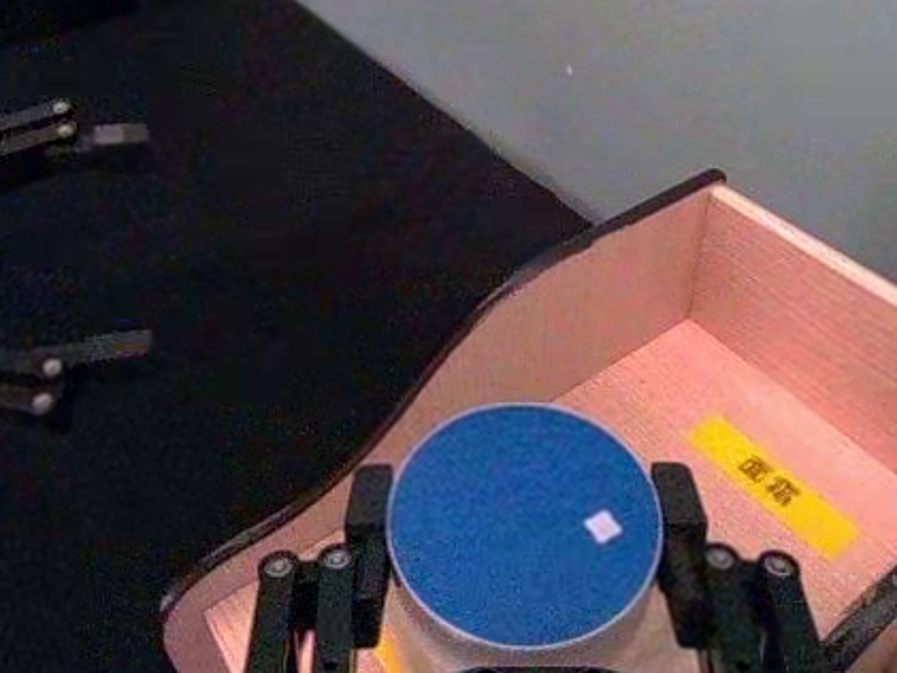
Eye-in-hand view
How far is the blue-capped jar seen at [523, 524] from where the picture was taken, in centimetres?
14.1 centimetres
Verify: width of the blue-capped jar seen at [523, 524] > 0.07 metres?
No
